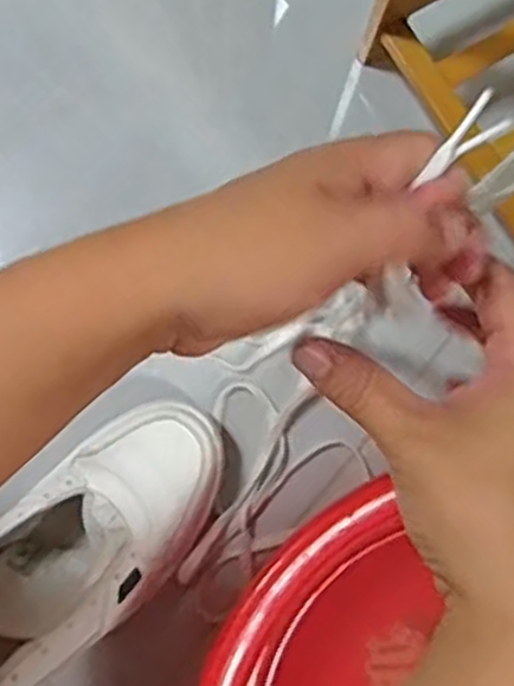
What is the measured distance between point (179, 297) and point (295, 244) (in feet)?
0.124

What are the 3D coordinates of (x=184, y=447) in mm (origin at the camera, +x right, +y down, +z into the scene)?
(-49, 67, 574)

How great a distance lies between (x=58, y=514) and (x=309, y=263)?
1.359ft

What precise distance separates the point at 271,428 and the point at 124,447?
0.354 ft

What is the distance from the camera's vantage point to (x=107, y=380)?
281mm

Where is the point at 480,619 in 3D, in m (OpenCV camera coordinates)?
(0.065, 0.080, 0.265)

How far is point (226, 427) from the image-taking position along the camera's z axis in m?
0.619

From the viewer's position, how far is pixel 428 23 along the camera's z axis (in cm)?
66.2

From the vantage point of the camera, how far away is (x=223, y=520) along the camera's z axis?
60.9cm

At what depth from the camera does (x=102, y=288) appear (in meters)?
0.253

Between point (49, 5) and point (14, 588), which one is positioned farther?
point (49, 5)

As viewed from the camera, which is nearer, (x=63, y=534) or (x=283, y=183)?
(x=283, y=183)

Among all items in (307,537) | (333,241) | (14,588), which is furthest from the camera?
(14,588)

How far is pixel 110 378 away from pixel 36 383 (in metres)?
0.029

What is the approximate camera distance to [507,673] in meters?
0.257

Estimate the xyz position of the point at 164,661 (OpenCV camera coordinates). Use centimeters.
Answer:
(-6.5, 21.7, 61.5)

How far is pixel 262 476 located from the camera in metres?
0.615

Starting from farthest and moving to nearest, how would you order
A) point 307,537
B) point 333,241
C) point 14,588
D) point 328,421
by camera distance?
point 328,421 > point 14,588 > point 307,537 > point 333,241

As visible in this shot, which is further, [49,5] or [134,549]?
[49,5]

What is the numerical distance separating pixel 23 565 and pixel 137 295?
37.3cm

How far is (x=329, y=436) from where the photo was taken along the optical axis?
2.042 feet

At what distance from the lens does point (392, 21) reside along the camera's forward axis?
0.608 meters

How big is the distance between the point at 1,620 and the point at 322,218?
1.302 feet
